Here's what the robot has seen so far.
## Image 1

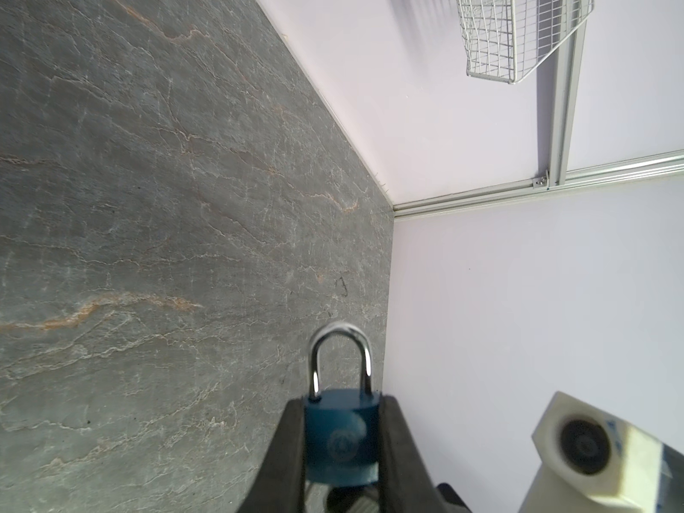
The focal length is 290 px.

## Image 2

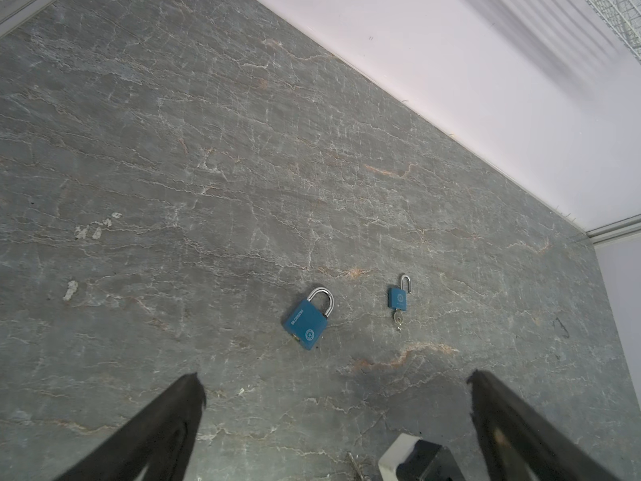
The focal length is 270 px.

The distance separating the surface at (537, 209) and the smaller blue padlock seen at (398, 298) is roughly 0.509 metres.
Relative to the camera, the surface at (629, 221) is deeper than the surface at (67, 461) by 0.464 metres.
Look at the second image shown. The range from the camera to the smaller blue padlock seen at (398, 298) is 0.348 metres.
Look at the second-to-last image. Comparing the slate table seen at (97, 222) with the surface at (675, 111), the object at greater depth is the surface at (675, 111).
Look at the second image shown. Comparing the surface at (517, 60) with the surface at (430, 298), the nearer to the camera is the surface at (430, 298).
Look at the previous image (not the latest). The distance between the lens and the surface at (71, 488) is 0.205 metres.
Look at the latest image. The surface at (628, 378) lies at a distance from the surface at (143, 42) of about 1.011 metres.
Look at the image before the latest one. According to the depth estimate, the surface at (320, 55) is 0.502 metres from the camera.
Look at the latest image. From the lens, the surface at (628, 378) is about 0.541 metres away.
